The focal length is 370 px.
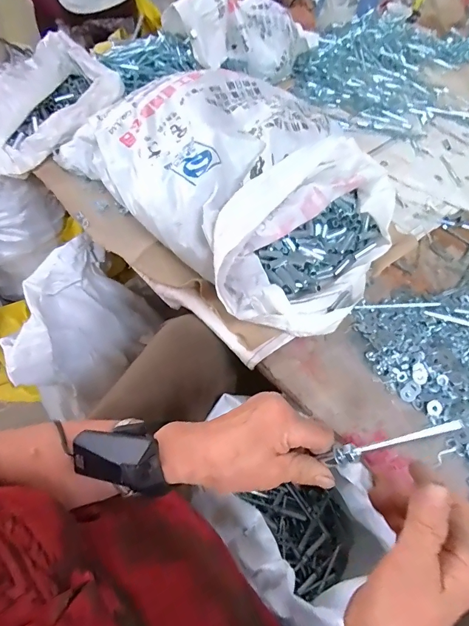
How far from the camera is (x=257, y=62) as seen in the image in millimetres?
1000

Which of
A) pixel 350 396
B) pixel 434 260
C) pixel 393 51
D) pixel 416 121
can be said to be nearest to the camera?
pixel 350 396

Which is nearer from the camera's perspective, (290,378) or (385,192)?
(290,378)

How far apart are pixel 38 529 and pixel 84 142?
66.0 cm

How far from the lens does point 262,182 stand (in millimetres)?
522

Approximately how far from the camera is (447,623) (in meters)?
0.231

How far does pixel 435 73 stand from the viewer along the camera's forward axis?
1.331m

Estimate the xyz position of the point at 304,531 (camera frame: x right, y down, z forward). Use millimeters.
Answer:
(128, 400, 682)

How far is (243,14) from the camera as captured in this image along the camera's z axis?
949mm

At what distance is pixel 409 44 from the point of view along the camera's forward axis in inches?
56.53

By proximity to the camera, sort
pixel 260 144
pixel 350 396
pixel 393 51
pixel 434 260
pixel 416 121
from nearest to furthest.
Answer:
1. pixel 350 396
2. pixel 260 144
3. pixel 434 260
4. pixel 416 121
5. pixel 393 51

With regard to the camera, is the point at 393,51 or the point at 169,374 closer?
the point at 169,374

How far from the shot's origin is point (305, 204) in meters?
0.552

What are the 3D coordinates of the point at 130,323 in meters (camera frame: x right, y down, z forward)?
(-0.217, 0.021, 0.780)

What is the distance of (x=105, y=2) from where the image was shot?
191.3cm

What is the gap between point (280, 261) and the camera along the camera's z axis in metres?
0.563

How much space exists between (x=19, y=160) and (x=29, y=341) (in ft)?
1.151

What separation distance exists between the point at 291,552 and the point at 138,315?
0.537m

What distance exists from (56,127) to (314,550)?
929 mm

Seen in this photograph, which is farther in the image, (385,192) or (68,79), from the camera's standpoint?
(68,79)

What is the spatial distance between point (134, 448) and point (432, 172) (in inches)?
36.39

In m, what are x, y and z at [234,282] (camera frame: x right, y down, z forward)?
(0.000, -0.040, 0.493)

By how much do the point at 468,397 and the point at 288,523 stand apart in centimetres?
41.7
